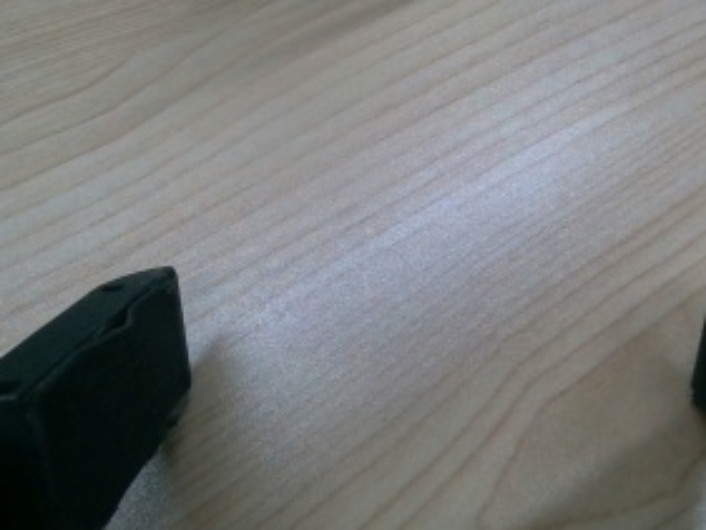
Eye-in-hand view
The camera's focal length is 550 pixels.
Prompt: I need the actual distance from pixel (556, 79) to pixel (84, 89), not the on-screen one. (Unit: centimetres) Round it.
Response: roughly 11 centimeters

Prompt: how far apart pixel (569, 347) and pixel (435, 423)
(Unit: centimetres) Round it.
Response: roughly 3 centimeters

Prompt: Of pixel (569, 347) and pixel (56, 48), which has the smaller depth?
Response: pixel (569, 347)

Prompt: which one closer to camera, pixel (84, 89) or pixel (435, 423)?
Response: pixel (435, 423)

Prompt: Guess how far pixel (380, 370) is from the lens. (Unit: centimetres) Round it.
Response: roughly 10 centimeters

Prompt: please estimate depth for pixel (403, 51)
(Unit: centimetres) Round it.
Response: roughly 13 centimeters

